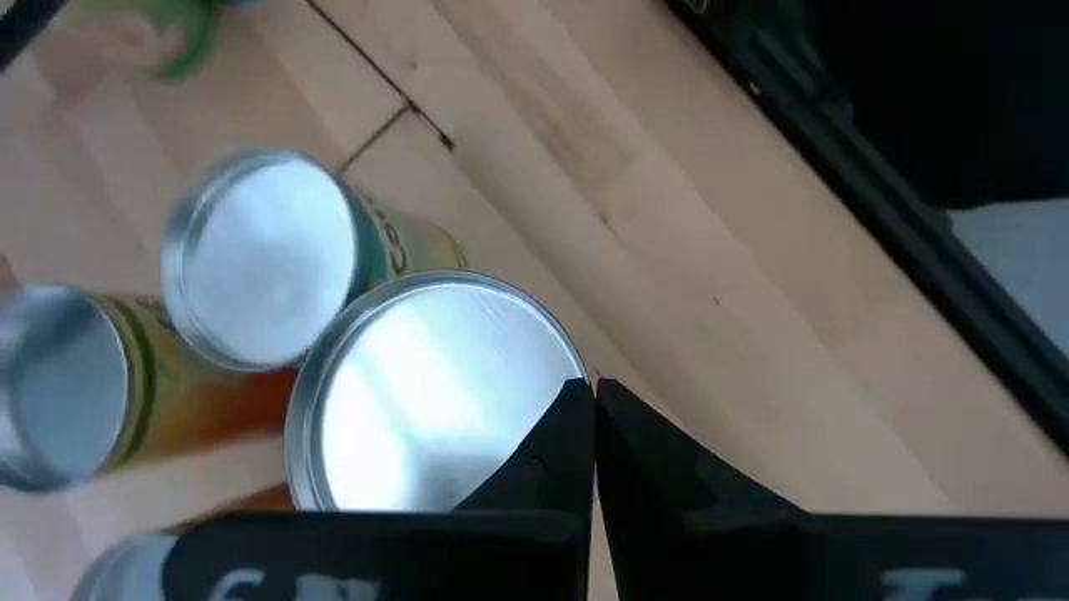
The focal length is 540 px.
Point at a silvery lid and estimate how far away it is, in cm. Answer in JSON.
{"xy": [258, 259], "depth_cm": 16.5}
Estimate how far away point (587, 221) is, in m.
0.285
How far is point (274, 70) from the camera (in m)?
0.331
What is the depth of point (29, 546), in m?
0.345
